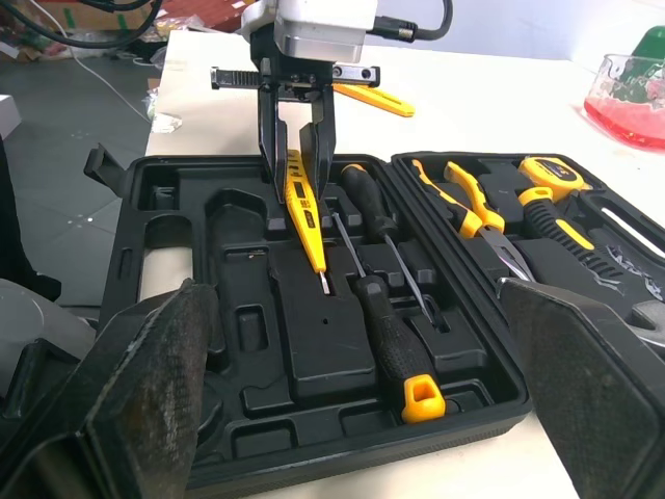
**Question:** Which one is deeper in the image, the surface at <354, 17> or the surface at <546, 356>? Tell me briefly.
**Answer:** The surface at <354, 17> is further.

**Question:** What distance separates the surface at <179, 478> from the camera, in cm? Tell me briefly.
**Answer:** About 7.1 cm.

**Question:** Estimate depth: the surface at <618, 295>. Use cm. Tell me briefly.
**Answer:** 24.1 cm from the camera.

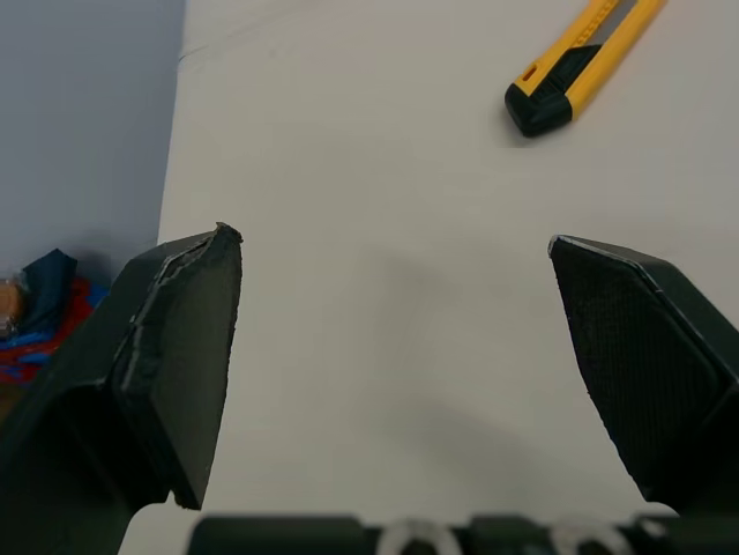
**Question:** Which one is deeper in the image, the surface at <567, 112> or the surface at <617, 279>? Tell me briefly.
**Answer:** The surface at <567, 112> is further.

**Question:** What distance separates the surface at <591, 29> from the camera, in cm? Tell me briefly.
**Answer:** About 22.4 cm.

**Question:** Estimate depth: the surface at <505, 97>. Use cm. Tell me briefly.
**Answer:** 22.7 cm from the camera.

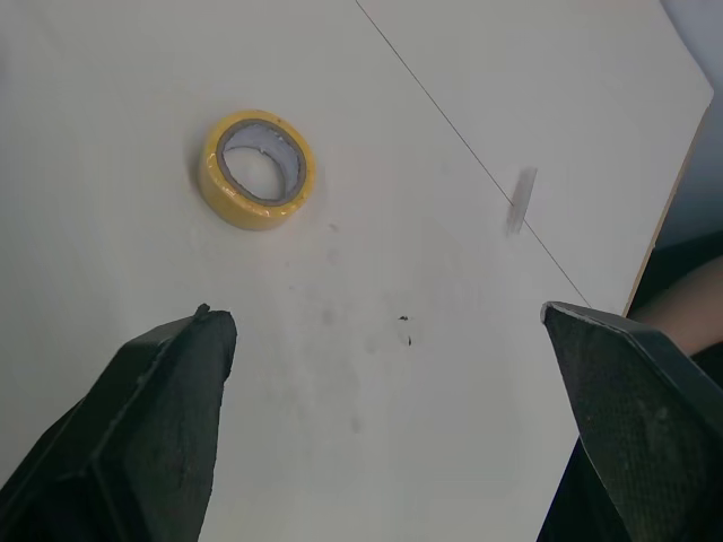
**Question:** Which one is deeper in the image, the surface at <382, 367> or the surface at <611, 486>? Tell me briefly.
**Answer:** The surface at <382, 367> is further.

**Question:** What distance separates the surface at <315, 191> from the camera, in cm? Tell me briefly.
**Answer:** About 21.6 cm.

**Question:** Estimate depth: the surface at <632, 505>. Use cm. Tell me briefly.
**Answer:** 7.0 cm from the camera.

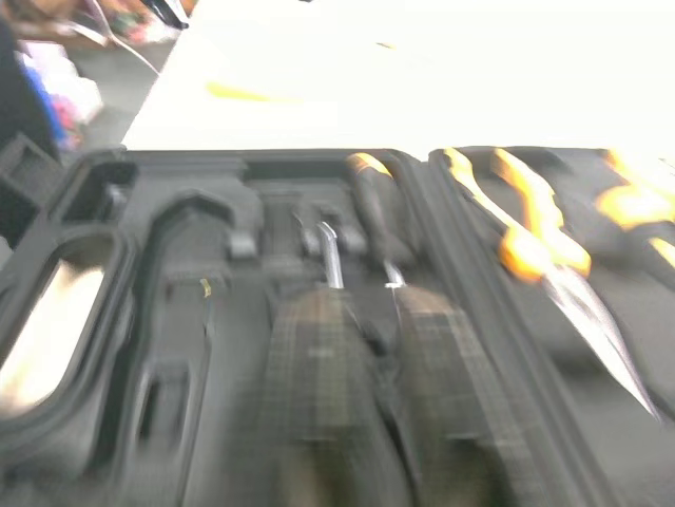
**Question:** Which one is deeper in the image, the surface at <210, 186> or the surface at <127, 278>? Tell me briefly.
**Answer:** The surface at <210, 186> is further.

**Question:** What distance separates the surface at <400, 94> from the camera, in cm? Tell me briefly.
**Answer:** About 38.6 cm.

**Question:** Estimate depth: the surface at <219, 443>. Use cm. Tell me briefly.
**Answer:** 12.9 cm from the camera.

